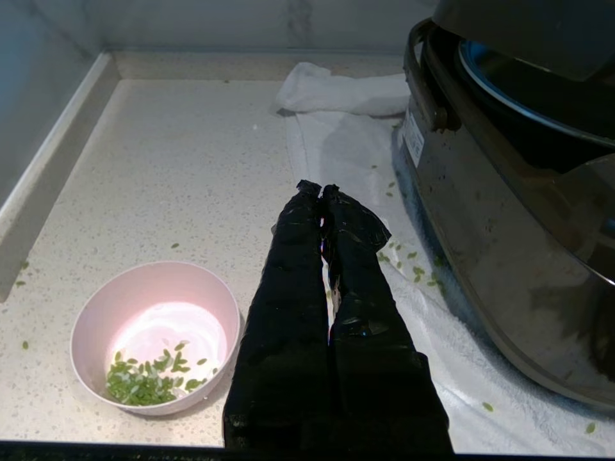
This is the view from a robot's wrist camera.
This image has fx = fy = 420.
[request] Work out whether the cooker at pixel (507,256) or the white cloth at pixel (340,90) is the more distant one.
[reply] the white cloth
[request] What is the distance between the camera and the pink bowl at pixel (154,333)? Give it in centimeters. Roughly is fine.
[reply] approx. 33 cm
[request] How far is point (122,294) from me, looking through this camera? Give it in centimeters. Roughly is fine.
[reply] approx. 32 cm
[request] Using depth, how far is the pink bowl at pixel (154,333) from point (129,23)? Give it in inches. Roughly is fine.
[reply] approx. 19 in
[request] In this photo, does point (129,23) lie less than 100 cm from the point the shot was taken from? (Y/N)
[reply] Y
